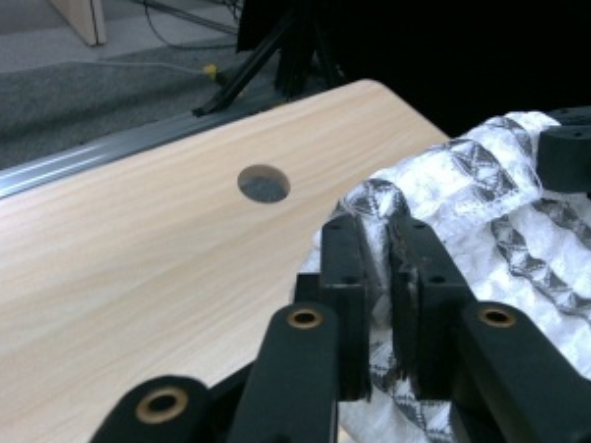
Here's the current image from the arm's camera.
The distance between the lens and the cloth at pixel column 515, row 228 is 16.4 cm.
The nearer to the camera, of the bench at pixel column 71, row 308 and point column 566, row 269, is point column 566, row 269.
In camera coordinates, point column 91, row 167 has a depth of 118.8 cm.
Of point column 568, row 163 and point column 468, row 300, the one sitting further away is point column 568, row 163.
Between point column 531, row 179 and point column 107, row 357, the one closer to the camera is point column 531, row 179.
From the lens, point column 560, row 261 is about 16.3 cm away.
